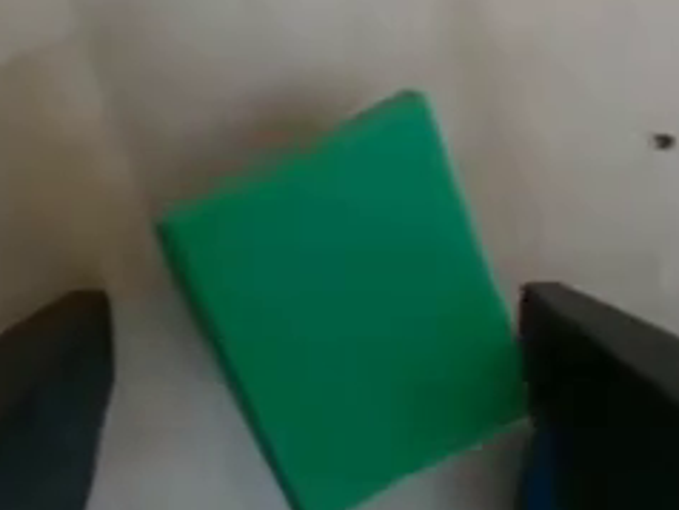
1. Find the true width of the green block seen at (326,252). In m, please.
0.028 meters.
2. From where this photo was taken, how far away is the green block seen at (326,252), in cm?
9.0 centimeters.
